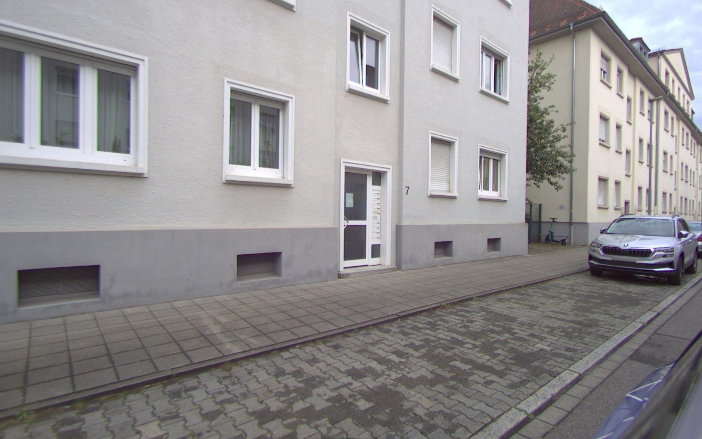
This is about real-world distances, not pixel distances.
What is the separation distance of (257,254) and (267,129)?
2239 mm

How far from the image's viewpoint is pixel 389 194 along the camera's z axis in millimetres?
8488

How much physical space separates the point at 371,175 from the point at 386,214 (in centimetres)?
96

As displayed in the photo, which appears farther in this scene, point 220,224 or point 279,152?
point 279,152

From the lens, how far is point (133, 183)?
4981 mm

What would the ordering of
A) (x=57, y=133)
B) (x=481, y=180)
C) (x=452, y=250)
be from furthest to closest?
1. (x=481, y=180)
2. (x=452, y=250)
3. (x=57, y=133)

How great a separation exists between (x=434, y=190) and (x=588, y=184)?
1196 cm

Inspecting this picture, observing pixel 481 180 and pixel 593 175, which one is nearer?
pixel 481 180

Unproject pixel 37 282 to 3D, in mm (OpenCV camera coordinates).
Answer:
(-3792, 800, 4460)

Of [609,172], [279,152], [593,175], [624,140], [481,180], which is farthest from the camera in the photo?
[624,140]

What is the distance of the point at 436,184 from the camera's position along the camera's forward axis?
31.6 ft

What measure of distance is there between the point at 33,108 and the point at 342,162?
487 cm

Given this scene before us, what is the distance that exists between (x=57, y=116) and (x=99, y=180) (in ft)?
3.32

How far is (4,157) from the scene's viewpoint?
411cm

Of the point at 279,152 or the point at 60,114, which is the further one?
the point at 279,152

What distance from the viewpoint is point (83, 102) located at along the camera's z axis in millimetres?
4792

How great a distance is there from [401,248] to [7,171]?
270 inches

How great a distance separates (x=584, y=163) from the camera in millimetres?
17198

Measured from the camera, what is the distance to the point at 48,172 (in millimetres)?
4409

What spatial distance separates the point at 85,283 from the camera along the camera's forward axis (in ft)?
15.7

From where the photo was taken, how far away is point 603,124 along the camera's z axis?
18.8m

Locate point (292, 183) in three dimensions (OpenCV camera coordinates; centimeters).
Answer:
(-97, -56, 659)

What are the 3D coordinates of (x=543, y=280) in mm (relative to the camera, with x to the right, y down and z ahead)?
(4495, 1417, 8262)
